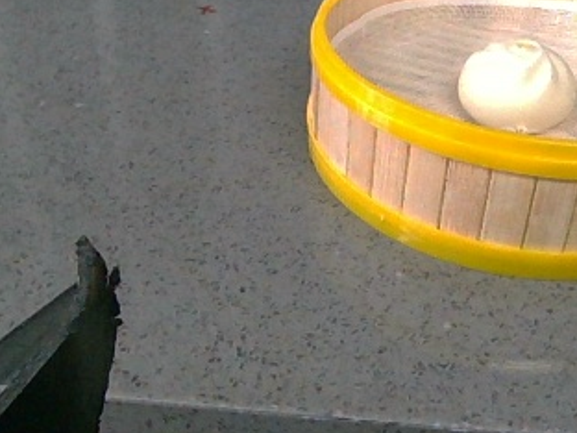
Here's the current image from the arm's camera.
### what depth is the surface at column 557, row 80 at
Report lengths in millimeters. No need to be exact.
about 338 mm

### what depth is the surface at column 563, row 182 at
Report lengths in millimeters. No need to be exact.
about 278 mm

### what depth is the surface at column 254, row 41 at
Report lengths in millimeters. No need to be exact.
about 492 mm

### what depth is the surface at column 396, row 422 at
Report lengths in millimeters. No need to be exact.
about 257 mm

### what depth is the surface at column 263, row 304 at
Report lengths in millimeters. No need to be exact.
about 301 mm

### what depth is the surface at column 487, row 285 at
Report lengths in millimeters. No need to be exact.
about 306 mm

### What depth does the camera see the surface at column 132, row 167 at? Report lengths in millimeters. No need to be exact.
about 377 mm

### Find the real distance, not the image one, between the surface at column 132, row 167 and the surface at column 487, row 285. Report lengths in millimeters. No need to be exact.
about 184 mm

